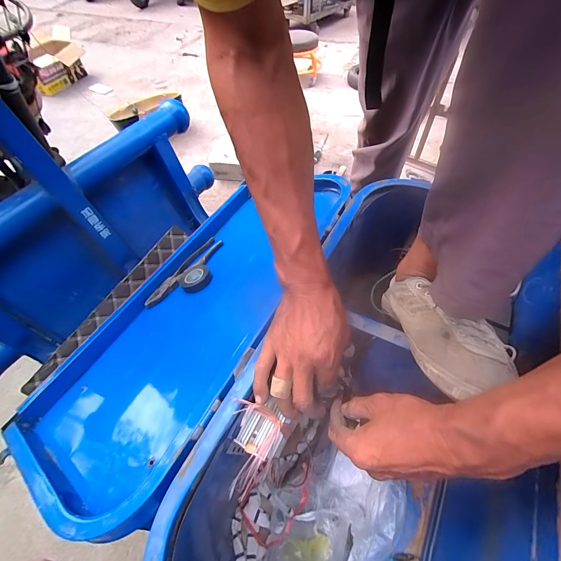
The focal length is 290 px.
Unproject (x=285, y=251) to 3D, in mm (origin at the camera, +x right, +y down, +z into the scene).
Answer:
(6, -33, 324)

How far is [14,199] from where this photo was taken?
462 mm

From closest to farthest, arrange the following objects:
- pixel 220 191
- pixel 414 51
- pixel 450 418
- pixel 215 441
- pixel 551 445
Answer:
pixel 551 445, pixel 450 418, pixel 215 441, pixel 414 51, pixel 220 191

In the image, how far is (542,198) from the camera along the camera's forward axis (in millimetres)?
179

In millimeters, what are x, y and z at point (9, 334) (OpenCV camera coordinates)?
(-470, 94, 497)

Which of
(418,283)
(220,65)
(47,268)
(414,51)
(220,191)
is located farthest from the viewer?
(220,191)

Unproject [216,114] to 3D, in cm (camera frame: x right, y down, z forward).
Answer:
(-35.6, -92.2, 159.1)

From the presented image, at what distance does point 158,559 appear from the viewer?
0.242m

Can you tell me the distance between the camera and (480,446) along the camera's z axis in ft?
0.689

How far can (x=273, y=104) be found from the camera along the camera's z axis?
279 millimetres

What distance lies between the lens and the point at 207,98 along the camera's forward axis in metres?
1.745

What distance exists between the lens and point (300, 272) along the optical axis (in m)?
0.325

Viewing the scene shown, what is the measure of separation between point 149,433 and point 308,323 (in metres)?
0.588

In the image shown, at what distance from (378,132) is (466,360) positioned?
22.03 inches

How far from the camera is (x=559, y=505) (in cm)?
24.9

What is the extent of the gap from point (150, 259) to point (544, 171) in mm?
668

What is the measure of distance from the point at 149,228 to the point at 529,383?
711mm

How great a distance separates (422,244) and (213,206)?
103.2 cm

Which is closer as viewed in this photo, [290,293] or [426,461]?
[426,461]

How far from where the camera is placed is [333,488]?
1.473 feet

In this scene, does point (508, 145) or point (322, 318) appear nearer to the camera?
point (508, 145)

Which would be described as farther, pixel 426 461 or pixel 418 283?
pixel 418 283

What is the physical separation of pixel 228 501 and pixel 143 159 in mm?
680
